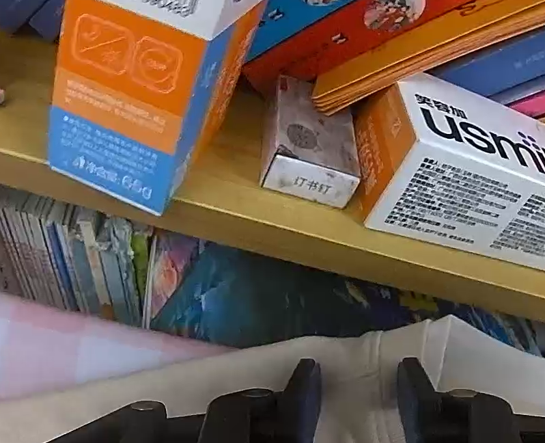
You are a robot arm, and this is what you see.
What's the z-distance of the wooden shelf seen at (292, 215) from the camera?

16.2 centimetres.

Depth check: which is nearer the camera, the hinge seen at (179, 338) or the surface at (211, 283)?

Can't see any hinge.

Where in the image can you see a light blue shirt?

No light blue shirt in view.

